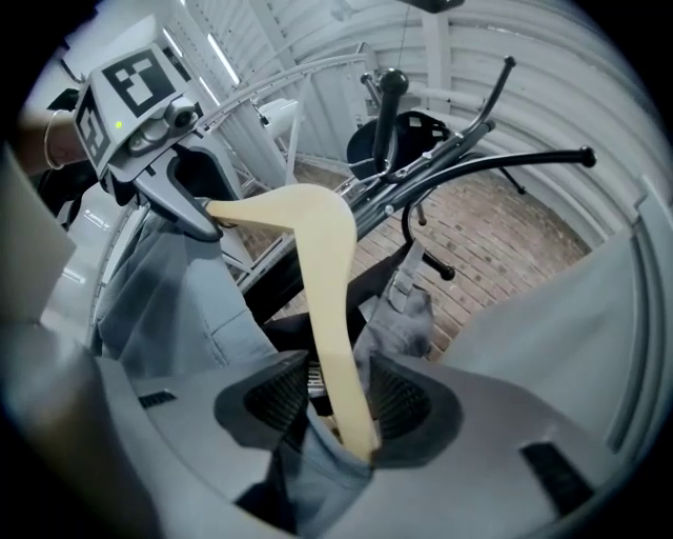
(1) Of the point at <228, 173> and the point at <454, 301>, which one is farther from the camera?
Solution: The point at <454, 301>
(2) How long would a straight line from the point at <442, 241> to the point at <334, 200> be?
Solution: Around 70.7 centimeters
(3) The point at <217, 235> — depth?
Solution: Around 14.0 centimeters
